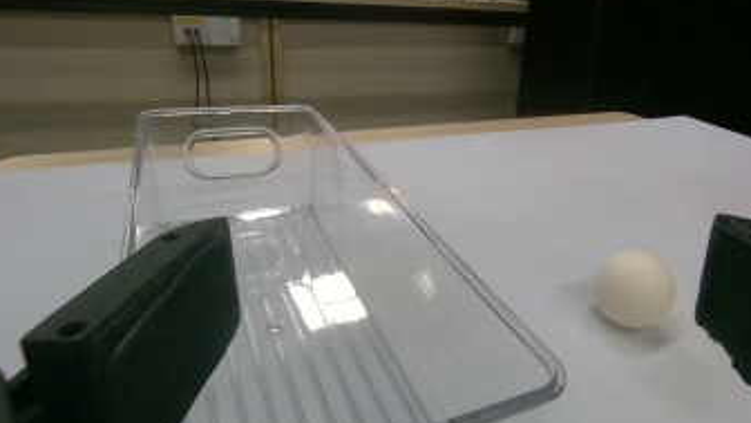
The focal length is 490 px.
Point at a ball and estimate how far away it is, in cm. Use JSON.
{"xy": [635, 289], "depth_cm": 23.1}
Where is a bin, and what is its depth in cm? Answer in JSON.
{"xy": [311, 294], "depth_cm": 25.2}
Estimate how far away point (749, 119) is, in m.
0.99
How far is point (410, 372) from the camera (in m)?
0.21
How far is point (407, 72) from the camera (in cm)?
164.0
